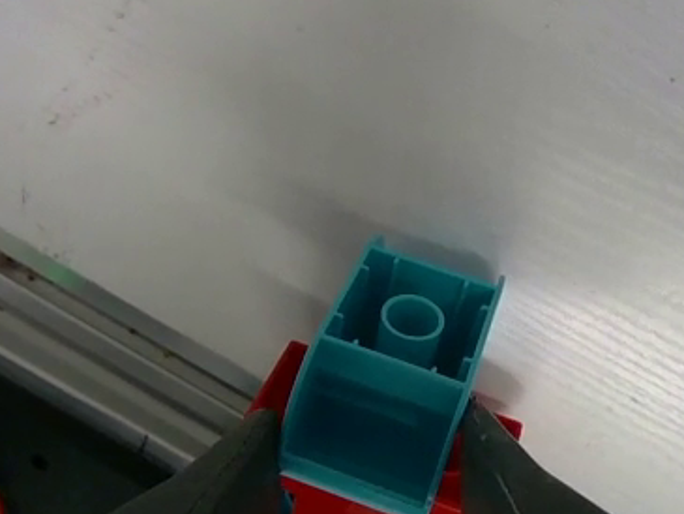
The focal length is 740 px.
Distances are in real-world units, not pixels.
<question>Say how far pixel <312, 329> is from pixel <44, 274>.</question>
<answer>around 8.7 cm</answer>
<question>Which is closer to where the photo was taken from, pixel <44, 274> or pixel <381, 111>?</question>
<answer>pixel <381, 111></answer>
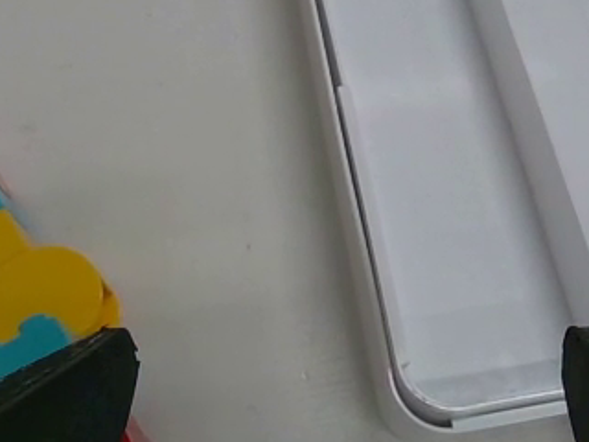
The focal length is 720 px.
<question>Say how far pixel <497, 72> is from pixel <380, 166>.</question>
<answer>around 7.5 cm</answer>
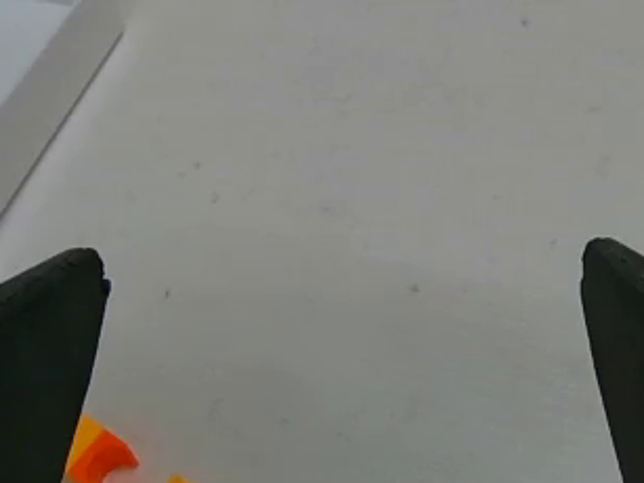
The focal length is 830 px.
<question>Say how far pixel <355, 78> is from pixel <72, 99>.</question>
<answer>around 11.9 cm</answer>
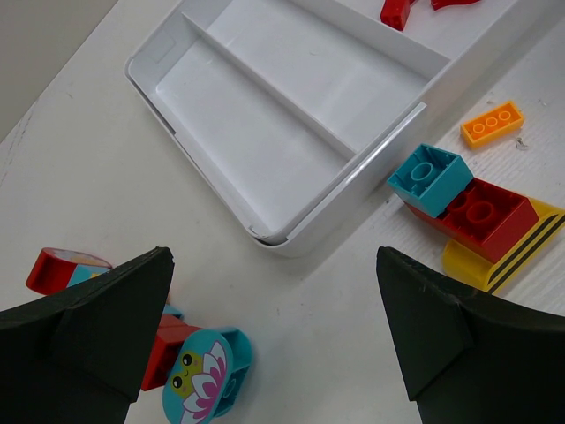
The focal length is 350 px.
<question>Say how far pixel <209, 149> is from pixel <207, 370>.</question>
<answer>around 18.6 cm</answer>
